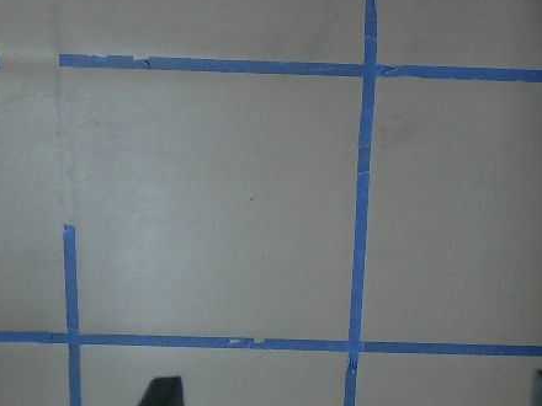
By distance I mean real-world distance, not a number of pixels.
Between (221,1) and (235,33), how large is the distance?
0.088 feet

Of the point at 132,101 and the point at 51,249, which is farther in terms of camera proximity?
the point at 51,249

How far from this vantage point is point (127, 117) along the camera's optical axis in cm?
47.5

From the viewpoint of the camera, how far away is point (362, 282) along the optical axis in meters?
0.49

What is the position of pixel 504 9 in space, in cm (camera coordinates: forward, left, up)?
(43.8, -18.5, 15.4)

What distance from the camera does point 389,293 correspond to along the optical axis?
1.617ft

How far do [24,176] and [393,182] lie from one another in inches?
12.10

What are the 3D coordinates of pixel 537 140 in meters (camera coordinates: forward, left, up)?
(0.458, -0.220, 0.051)

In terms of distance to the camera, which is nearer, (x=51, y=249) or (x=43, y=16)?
(x=43, y=16)

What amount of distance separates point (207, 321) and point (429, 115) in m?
0.26

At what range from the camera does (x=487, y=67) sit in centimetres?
44.8

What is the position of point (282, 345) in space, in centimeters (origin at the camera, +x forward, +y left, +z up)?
(50.8, -1.1, -12.5)

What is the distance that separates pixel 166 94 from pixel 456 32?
23.8 cm

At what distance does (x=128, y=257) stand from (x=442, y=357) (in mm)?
287

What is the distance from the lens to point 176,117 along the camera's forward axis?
1.549 ft

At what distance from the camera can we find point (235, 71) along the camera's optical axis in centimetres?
46.1

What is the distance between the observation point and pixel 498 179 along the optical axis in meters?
0.47

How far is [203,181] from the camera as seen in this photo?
0.48 m

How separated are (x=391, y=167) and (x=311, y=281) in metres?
0.12

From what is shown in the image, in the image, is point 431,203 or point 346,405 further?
point 346,405

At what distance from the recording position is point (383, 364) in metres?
0.51
